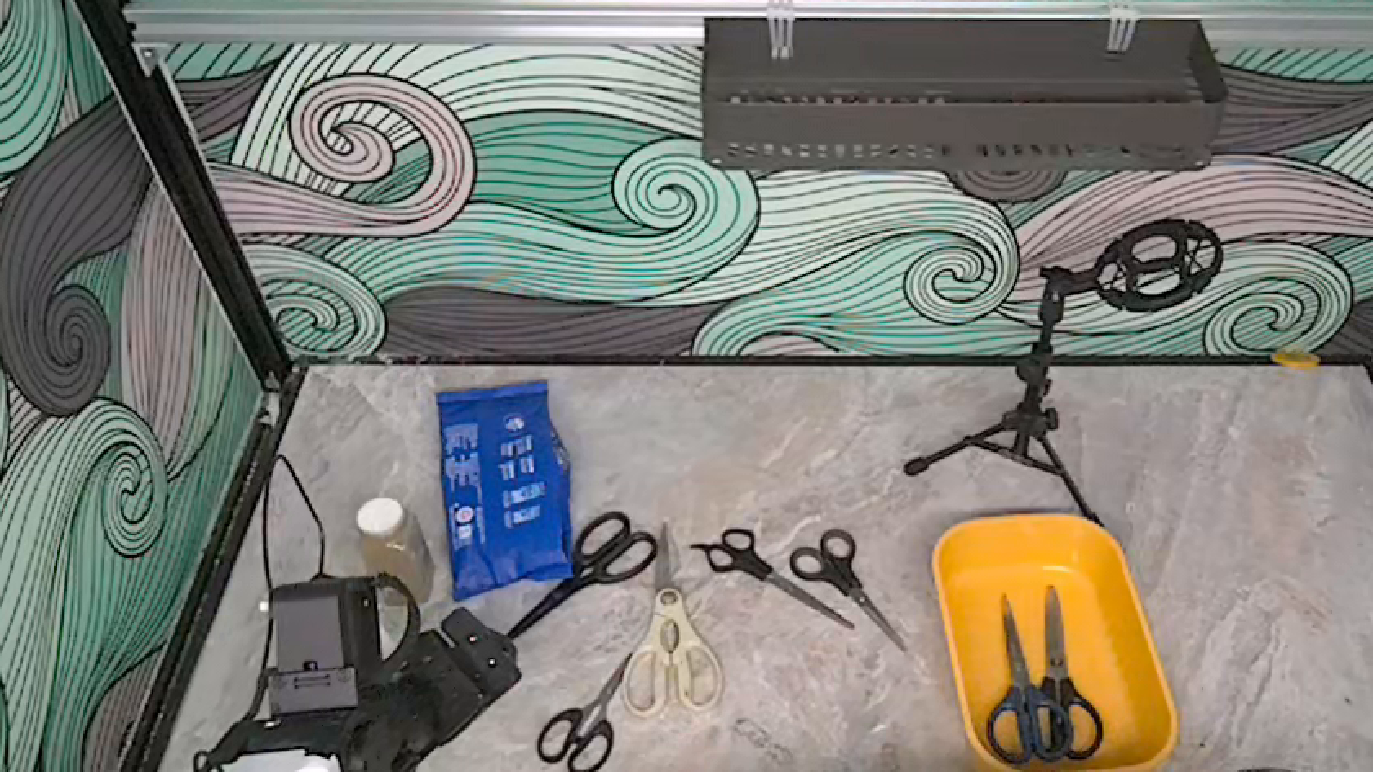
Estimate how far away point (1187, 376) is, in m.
1.238
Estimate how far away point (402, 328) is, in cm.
125.6
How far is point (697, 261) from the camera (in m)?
1.187
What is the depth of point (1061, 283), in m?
0.972
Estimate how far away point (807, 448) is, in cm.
116.8
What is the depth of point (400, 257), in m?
1.171
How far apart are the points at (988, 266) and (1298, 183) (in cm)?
29.8
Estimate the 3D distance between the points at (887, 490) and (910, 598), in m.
0.125
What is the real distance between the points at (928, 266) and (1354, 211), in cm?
40.9
